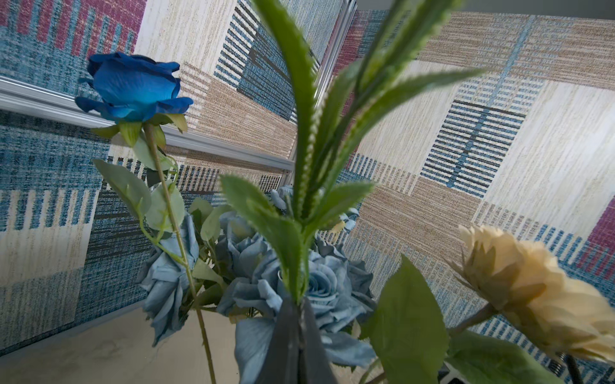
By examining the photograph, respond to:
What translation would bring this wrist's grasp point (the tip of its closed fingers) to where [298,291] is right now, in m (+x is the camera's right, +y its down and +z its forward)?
(0.002, -0.012, -0.011)

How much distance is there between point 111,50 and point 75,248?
0.322m

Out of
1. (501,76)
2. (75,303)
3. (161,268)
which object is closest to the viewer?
(161,268)

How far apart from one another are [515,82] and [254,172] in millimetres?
743

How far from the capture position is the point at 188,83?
423 millimetres

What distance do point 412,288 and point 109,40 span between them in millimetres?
471

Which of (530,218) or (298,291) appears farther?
(530,218)

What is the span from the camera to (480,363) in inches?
5.81

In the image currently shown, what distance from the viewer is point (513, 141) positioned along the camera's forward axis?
0.547 meters

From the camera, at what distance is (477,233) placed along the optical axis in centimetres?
16.6

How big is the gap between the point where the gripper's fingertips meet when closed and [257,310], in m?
0.077

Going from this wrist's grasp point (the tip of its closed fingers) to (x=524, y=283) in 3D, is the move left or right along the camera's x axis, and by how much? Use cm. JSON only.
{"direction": "right", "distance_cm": 13.5}

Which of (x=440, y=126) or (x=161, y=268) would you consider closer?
(x=161, y=268)

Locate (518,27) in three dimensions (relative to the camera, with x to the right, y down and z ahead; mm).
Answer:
(566, -372, 543)

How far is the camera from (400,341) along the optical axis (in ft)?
0.555

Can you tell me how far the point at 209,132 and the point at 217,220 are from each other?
0.337 m

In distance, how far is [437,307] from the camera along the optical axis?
151 millimetres

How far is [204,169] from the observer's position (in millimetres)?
545

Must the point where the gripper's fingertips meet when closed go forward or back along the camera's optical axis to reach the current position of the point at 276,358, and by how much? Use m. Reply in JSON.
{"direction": "back", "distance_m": 0.034}

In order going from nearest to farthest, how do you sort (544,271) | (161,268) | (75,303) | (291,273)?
(291,273), (544,271), (161,268), (75,303)

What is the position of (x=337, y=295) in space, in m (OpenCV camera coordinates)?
(0.030, 0.075, 0.156)

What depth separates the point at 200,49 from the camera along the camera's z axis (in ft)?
1.355

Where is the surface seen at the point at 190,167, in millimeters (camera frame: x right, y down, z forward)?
(-248, -40, 509)

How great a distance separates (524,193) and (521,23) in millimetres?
399

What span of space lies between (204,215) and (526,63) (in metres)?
0.806

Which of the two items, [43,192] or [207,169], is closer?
[43,192]

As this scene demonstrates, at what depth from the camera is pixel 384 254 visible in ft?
2.271
